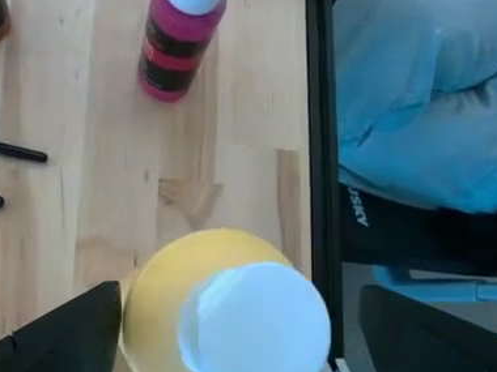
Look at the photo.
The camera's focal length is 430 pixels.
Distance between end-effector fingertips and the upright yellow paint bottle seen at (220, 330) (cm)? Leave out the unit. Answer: 3.8
